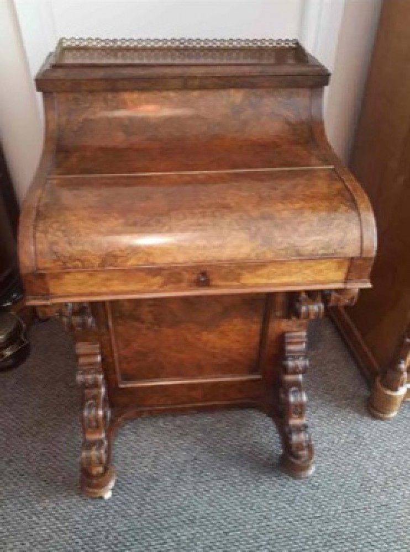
Can you tell how far the spot at [283, 5] is from the camera?
Roughly 1.53 m from the viewpoint.

camera-to-carved wooden leg at [90, 398] minus camera-to-curved roll top lid at [196, 219]?
0.29 m.

What is the Euclidean distance between the curved roll top lid at [196, 219] and the carved scroll bracket at [76, 316]?
Somewhere around 0.33 m.

Depth reading at the small drawer at [199, 279]?
Estimated at 1.15 m.

